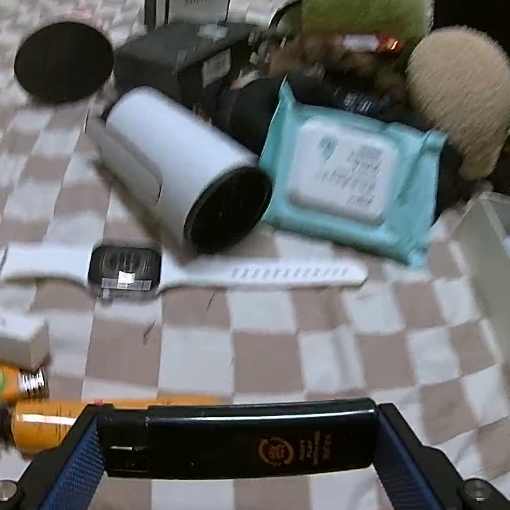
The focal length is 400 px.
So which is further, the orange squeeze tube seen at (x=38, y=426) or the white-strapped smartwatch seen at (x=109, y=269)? white-strapped smartwatch
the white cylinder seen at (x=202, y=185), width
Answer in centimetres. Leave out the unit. 6.5
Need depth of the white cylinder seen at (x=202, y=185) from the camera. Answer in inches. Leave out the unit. 8.0
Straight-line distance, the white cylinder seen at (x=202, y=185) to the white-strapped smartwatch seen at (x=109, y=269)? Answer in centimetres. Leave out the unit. 7.4
